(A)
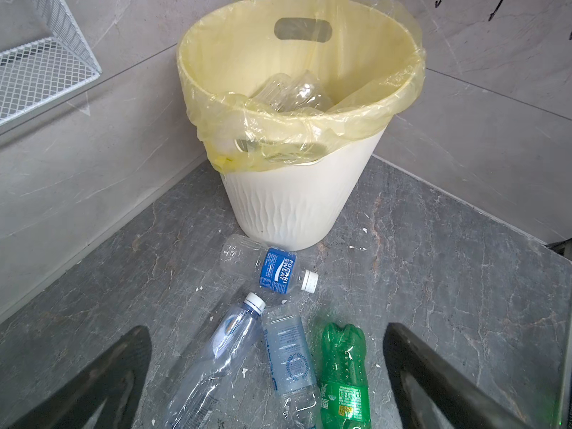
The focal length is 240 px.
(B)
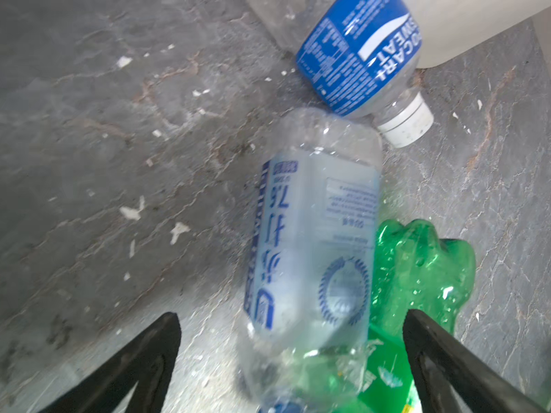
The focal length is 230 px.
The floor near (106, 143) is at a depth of five inches.
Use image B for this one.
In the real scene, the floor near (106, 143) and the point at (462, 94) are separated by twelve inches, point to point.
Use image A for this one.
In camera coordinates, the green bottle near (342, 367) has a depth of thirteen inches.
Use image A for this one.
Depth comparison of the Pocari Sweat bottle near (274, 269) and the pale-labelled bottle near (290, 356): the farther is the Pocari Sweat bottle.
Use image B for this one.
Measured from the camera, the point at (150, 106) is five inches away.
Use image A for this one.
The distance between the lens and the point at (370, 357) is fifteen inches.
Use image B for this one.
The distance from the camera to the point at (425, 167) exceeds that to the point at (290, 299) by four inches.
